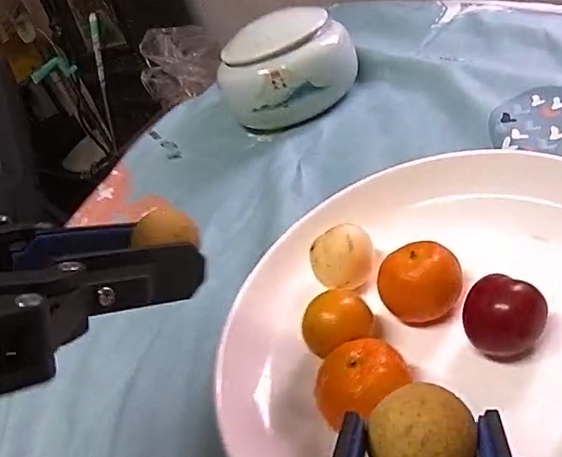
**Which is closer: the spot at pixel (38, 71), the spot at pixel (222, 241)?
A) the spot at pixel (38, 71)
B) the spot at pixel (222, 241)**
B

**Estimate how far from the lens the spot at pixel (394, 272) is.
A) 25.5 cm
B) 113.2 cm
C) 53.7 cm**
A

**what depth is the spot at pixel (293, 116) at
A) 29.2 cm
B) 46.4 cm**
B

